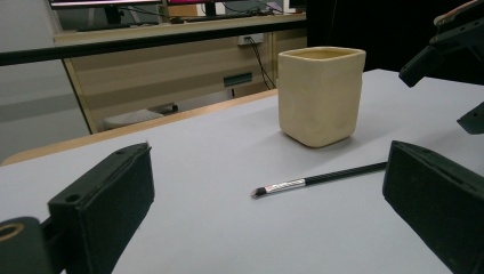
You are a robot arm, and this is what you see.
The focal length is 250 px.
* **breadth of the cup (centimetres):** 9.7
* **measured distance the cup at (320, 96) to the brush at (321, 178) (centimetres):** 8.9
